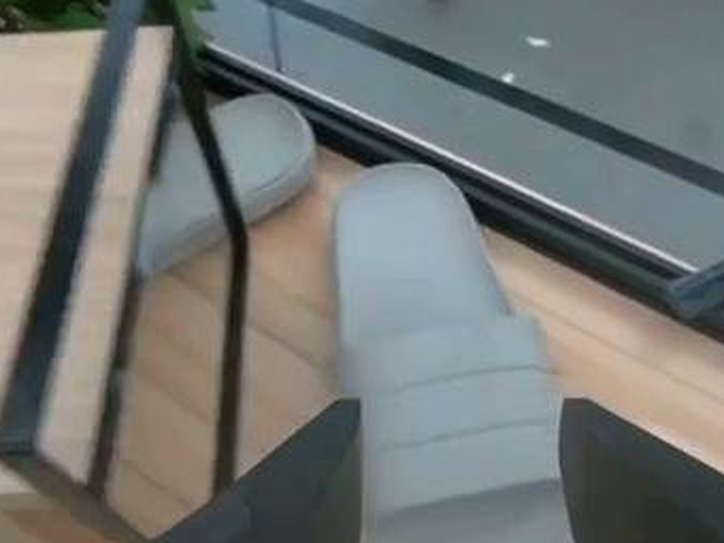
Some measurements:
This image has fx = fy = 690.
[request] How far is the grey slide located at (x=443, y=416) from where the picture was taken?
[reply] About 27.2 cm
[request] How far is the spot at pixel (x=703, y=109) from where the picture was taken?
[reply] About 169.7 cm
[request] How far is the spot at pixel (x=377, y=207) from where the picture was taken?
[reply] About 38.0 cm
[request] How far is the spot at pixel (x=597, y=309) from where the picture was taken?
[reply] About 37.2 cm
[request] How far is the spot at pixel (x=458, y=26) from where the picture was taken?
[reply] About 192.2 cm
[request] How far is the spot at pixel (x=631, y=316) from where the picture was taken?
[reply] About 36.8 cm
